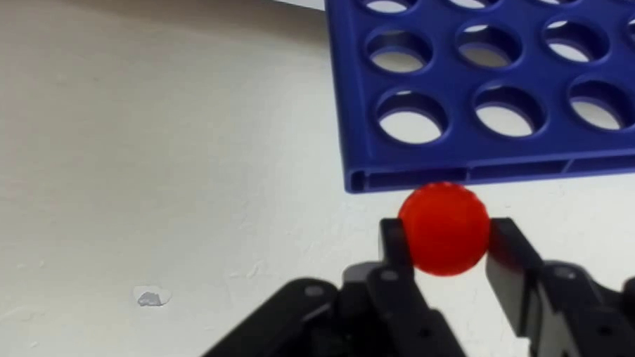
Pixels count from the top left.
**I'd like the distance from the camera to point (180, 6). Round it.**
41 centimetres.

**Let me check the distance from point (448, 292) to point (202, 139). Round it.**
21 centimetres.

**Is point (448, 292) at less than 60 centimetres from the camera?**
Yep.

**Who's farther from the camera here, point (261, 254) or point (593, 2)?**
Point (261, 254).

